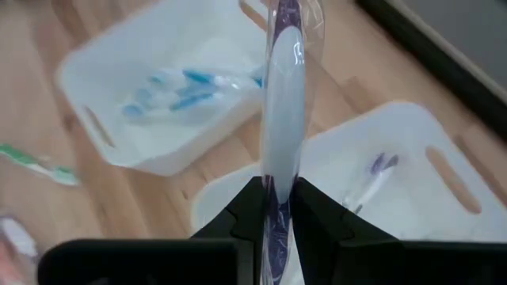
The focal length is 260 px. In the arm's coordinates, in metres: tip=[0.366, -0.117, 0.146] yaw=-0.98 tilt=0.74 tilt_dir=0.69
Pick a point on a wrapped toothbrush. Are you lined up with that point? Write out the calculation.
Wrapped toothbrush: at (283, 119)
Spot straight below the gripper: (278, 187)
Gap right in the picture: about 0.003 m
Gap up in the picture: about 0.024 m
Picture right, in the arm's axes = (cos(yaw), sin(yaw)) = (cos(-0.98), sin(-0.98)) = (0.557, -0.830)
Picture up, in the arm's axes = (-sin(yaw), cos(yaw)) = (0.830, 0.557)
Move = gap right * picture right + gap up * picture up = 0.003 * (0.557, -0.830) + 0.024 * (0.830, 0.557) = (0.022, 0.011) m
New position = tip + move = (0.366, -0.117) + (0.022, 0.011) = (0.388, -0.106) m
Length of the move = sqrt(0.022^2 + 0.011^2) = 0.025 m
Lined up (within 0.02 m)? 0.025 >= 0.02, so no
